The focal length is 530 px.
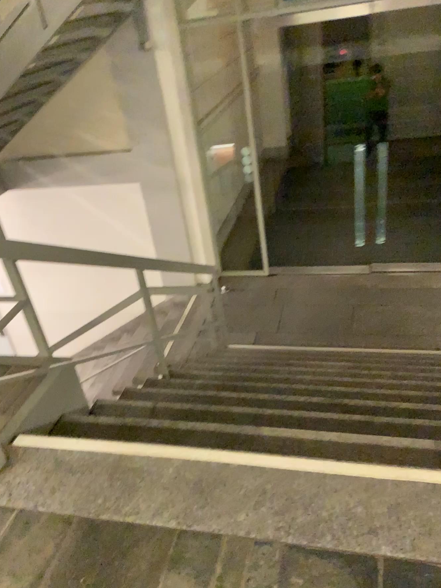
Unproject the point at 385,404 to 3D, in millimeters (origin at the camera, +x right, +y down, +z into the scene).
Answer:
(844, 567, 2700)

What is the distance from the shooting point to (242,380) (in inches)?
134

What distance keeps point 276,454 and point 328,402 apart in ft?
2.93

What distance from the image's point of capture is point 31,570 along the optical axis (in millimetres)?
1570

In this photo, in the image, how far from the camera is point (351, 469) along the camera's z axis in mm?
1821

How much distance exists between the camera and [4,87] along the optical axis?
426 centimetres

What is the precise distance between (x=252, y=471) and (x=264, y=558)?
35cm

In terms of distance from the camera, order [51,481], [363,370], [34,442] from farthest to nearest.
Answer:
[363,370] > [34,442] > [51,481]

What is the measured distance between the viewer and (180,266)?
12.5 ft

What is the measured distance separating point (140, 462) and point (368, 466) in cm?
81

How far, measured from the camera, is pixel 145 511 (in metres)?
1.71

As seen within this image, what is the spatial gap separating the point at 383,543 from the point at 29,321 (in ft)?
5.57

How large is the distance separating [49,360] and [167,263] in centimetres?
125

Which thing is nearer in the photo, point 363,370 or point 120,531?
point 120,531

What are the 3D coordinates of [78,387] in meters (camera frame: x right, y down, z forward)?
(-0.70, 0.46, 2.58)

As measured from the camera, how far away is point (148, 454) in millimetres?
1915

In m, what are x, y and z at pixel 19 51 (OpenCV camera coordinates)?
(-1.55, -1.88, 4.05)

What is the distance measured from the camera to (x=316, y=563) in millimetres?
1475

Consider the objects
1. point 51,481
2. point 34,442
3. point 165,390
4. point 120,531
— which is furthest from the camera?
point 165,390

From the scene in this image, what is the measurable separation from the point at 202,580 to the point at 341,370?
8.07 ft

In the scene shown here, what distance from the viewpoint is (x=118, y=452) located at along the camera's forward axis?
77.1 inches

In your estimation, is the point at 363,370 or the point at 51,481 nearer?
the point at 51,481

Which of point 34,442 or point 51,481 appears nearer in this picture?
point 51,481
